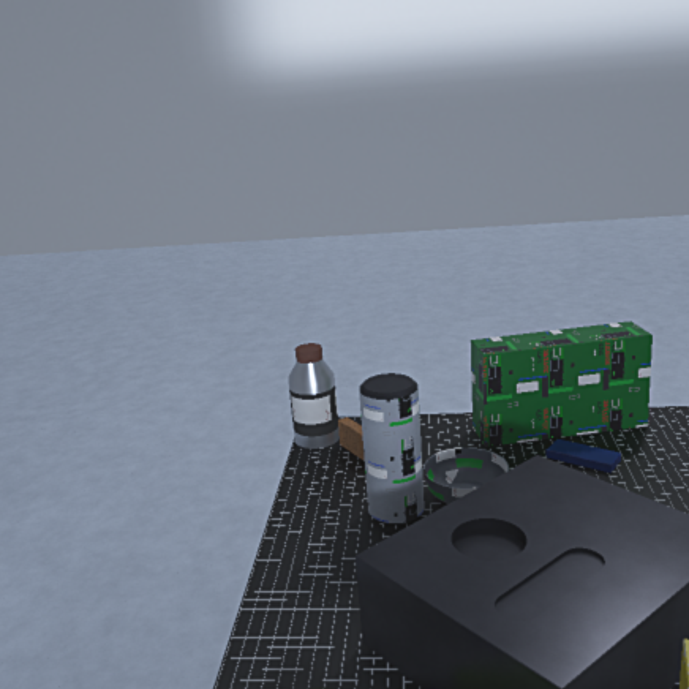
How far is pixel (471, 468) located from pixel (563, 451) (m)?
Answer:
0.102 m.
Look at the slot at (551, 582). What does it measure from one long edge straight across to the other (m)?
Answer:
0.029 m.
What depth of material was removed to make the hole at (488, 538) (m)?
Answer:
0.010 m.
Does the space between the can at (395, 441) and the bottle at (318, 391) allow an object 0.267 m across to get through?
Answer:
No.
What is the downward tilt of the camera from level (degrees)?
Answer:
20 deg.
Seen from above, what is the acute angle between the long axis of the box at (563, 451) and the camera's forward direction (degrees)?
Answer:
52 deg.
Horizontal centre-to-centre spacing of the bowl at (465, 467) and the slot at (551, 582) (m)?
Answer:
0.242 m.
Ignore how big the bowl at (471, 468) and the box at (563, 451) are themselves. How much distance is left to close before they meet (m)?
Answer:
0.074 m.
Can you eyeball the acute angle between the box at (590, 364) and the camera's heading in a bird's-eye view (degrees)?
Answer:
84 deg.
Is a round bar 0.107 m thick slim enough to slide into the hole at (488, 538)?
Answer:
No.
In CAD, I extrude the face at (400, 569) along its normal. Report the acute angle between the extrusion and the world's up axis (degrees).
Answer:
0 deg.
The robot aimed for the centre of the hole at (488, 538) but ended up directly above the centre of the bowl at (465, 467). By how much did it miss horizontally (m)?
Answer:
0.187 m.
